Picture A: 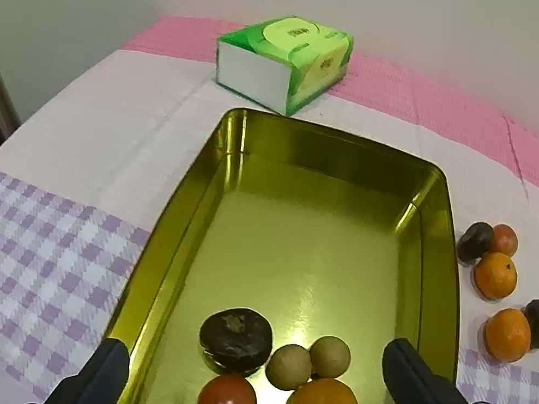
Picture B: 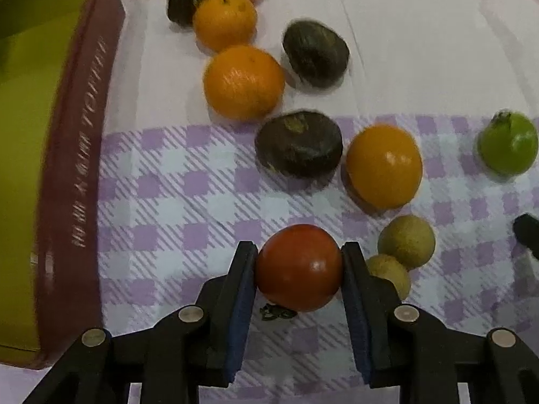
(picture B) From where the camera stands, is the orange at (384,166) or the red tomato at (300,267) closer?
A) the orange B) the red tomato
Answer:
B
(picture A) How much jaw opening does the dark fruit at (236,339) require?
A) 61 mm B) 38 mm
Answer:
B
